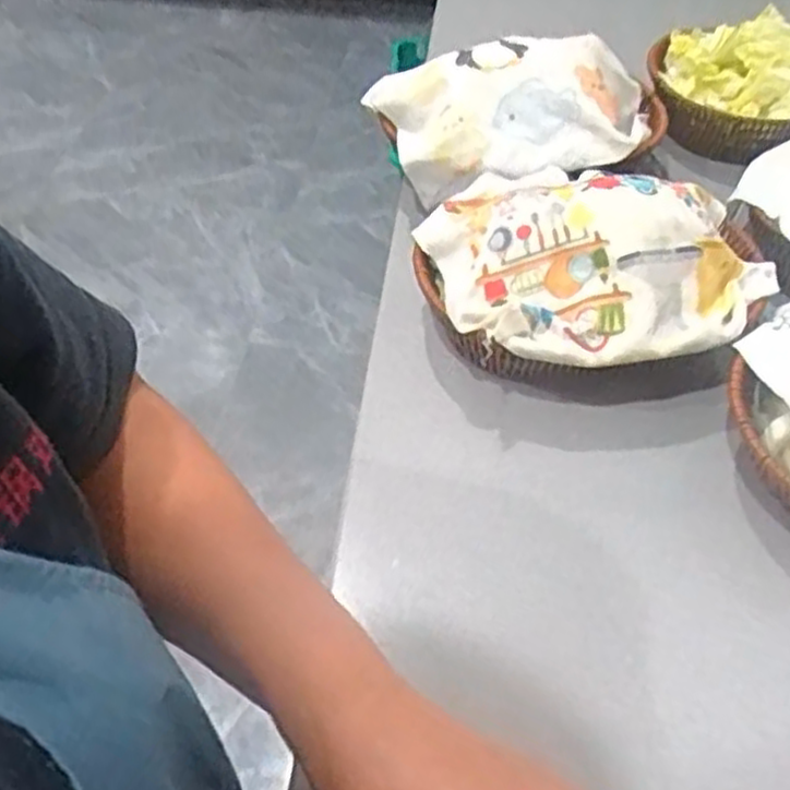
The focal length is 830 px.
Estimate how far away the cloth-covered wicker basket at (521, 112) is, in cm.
62.7
